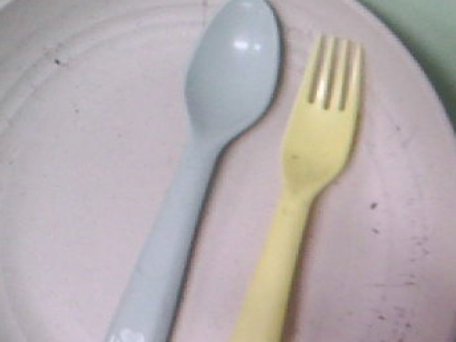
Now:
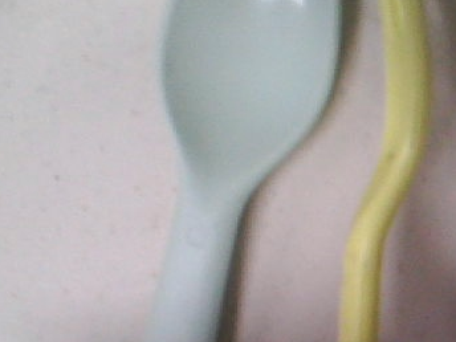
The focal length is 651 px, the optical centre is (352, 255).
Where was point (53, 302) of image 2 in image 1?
[106, 204]
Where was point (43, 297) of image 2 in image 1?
[100, 200]
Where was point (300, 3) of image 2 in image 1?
[259, 53]
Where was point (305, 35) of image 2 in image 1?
[260, 70]
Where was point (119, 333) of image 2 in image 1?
[141, 223]
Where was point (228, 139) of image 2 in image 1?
[215, 119]
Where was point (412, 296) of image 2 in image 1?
[307, 213]
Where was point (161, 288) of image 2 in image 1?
[168, 198]
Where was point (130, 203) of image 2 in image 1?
[157, 152]
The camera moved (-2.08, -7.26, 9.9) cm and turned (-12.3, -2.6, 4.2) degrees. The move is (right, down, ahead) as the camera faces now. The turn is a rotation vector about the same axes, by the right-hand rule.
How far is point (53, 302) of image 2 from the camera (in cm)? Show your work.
In image 1: (106, 204)
Lens distortion: small
Without the rotation = (106, 204) rotated by (12.3, 2.6, -4.2) degrees = (122, 79)
Parallax in y = 79 − 302 = -223 px
Pixels from centre = 79 − 255 = -176 px
Depth = (focal length × move down − pixels from centre × move ahead) ÷ parallax = (651 × (-7.26) − (-176) × 9.9) ÷ (-223) = (-4726.26 − (-1742.4)) ÷ (-223) = -2983.86 ÷ (-223) = 13.4 cm
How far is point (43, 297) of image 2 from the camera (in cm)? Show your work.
In image 1: (100, 200)
Lens distortion: small
Without the rotation = (100, 200) rotated by (12.3, 2.6, -4.2) degrees = (116, 75)
Parallax in y = 75 − 297 = -222 px
Pixels from centre = 75 − 255 = -180 px
Depth = (focal length × move down − pixels from centre × move ahead) ÷ parallax = (651 × (-7.26) − (-180) × 9.9) ÷ (-222) = (-4726.26 − (-1782)) ÷ (-222) = -2944.26 ÷ (-222) = 13.3 cm
